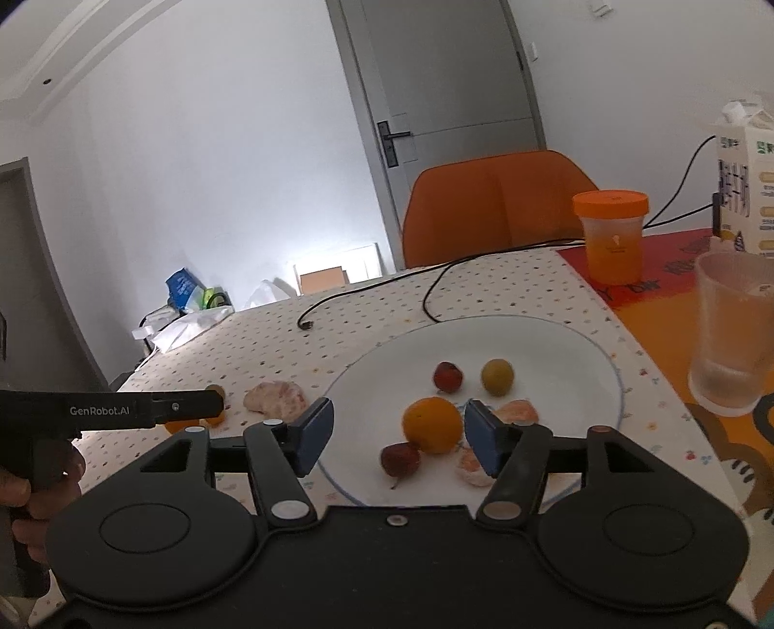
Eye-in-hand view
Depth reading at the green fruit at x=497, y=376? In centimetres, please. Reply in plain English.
The depth of the green fruit at x=497, y=376 is 25.5 centimeters.
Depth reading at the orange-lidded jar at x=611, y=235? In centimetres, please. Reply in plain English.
The depth of the orange-lidded jar at x=611, y=235 is 36.1 centimeters.
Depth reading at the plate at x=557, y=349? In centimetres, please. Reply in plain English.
The depth of the plate at x=557, y=349 is 25.7 centimeters.
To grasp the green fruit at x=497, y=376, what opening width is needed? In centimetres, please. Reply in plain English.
A gripper closing on the green fruit at x=497, y=376 needs an opening of about 2.5 centimeters.
